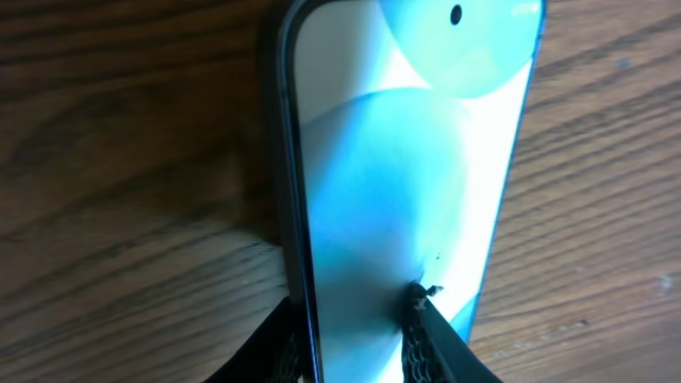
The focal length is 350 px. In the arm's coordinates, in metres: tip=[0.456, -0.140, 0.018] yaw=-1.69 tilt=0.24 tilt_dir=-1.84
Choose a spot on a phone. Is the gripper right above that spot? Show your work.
Phone: pixel (396, 75)
Where the gripper would land: (338, 314)
Gap right in the picture ≈ 0.014 m
Gap up in the picture ≈ 0.062 m
Picture right, in the arm's axes = (cos(yaw), sin(yaw)) = (cos(-1.69), sin(-1.69)) = (-0.119, -0.993)
Picture up, in the arm's axes = (-sin(yaw), cos(yaw)) = (0.993, -0.119)
Move = gap right × picture right + gap up × picture up = 0.014 × (-0.119, -0.993) + 0.062 × (0.993, -0.119) = (0.060, -0.021) m
New position = tip + move = (0.456, -0.140) + (0.060, -0.021) = (0.516, -0.161) m
Length of the move = √(0.060² + (-0.021)²) = 0.064 m
Lined up (within 0.02 m)? 0.064 ≥ 0.02, so no
